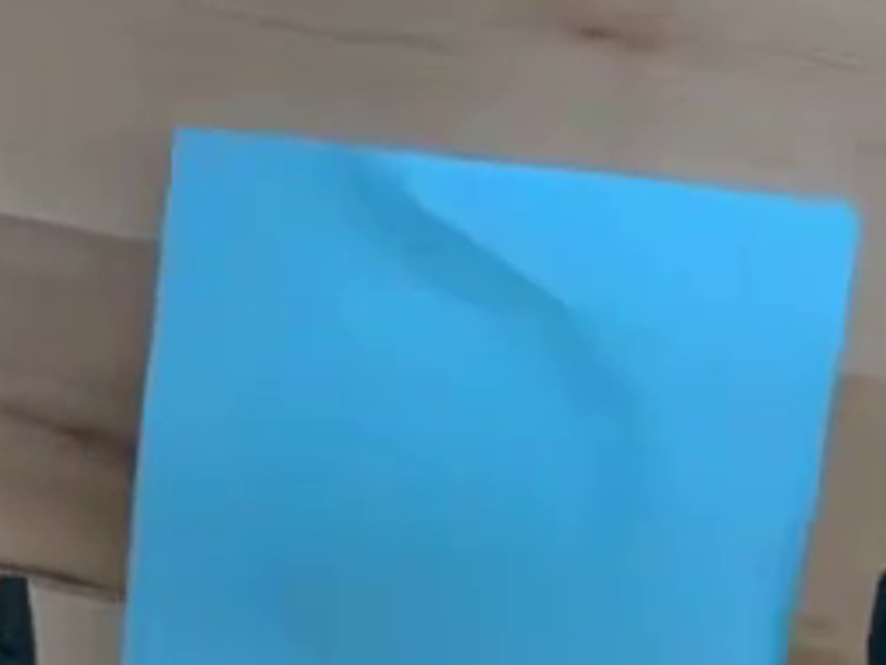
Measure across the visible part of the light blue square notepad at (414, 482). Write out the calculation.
Real size ≈ 7.5 cm
Endpoints: (142, 446), (806, 534)
Size in pixels = √((806 - 142)² + (534 - 446)²) = 670 px
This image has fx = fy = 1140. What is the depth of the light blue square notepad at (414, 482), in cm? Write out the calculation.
Depth = focal length · real size / size in pixels = 1140 · 7.5 / 670 = 12.8 cm
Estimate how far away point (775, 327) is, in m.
0.124
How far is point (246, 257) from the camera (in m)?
0.124
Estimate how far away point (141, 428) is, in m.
0.127
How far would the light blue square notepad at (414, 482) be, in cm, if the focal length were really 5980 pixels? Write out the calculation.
Depth = focal length · real size / size in pixels = 5980 · 7.5 / 670 = 66.9 cm
